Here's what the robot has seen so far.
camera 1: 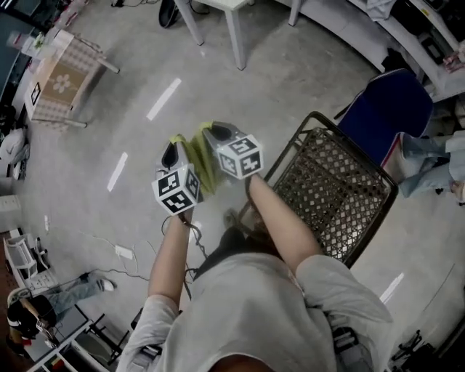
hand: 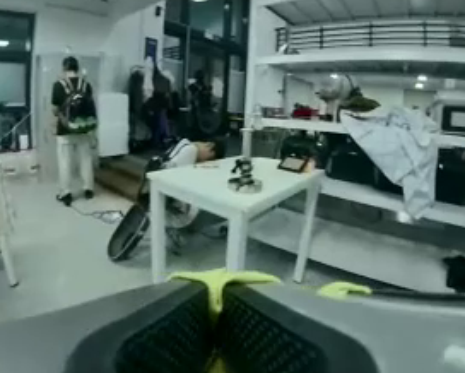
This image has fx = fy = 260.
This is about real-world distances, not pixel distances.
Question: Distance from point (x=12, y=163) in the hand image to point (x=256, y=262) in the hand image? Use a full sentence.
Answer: The Euclidean distance from point (x=256, y=262) in the hand image to point (x=12, y=163) in the hand image measures 3.43 metres.

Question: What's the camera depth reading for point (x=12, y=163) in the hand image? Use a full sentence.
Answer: Measured from the camera, point (x=12, y=163) in the hand image is 2.85 metres away.

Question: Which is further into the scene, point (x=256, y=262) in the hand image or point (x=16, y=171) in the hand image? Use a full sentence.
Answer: Of point (x=256, y=262) in the hand image and point (x=16, y=171) in the hand image, the one sitting further away is point (x=16, y=171) in the hand image.

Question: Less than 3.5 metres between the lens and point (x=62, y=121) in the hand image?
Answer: Yes

